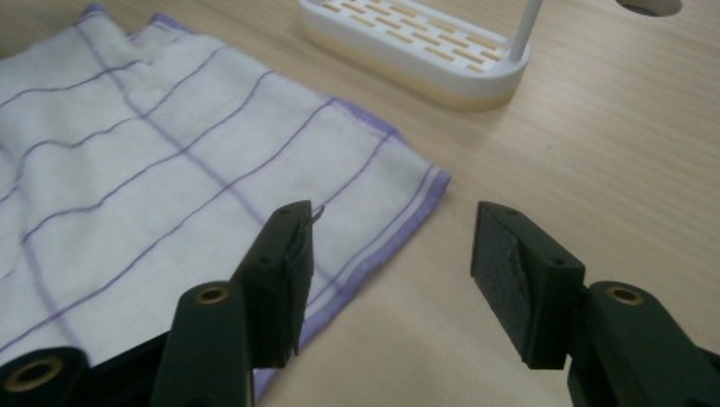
Q: What distance is the surface at column 551, row 66 from the camera at?
A: 9.8 inches
Q: Which one is more distant from the lens: the surface at column 630, row 66 or the surface at column 167, row 217?
A: the surface at column 630, row 66
Q: What is the depth value of the surface at column 425, row 273?
A: 6.7 inches
Q: depth of the surface at column 472, row 141
A: 8.4 inches
Q: depth of the surface at column 343, row 144
A: 8.4 inches
